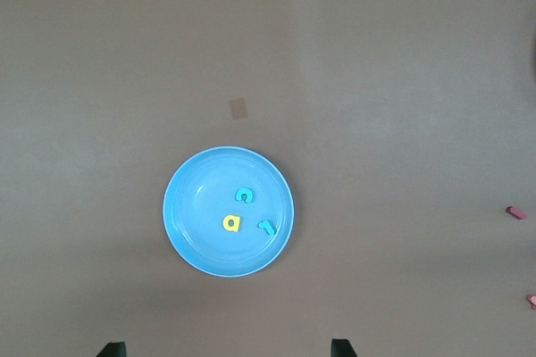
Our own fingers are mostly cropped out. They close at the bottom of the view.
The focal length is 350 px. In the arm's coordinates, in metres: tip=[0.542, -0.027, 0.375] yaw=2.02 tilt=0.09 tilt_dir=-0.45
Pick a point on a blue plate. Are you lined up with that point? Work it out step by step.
Blue plate: at (223, 182)
Going straight down, the gripper lands at: (263, 223)
Offset right in the picture ≈ -0.060 m
Offset up in the picture ≈ 0.064 m
Picture right, in the arm's axes = (cos(yaw), sin(yaw)) = (cos(2.02), sin(2.02)) = (-0.434, 0.901)
Picture up, in the arm's axes = (-sin(yaw), cos(yaw)) = (-0.901, -0.434)
Move = offset right × picture right + offset up × picture up = -0.060 × (-0.434, 0.901) + 0.064 × (-0.901, -0.434) = (-0.032, -0.082) m
Target = tip + move = (0.542, -0.027) + (-0.032, -0.082) = (0.510, -0.109) m
Length of the move = √((-0.032)² + (-0.082)²) = 0.088 m
Lined up (within 0.02 m)? 0.088 ≥ 0.02, so no
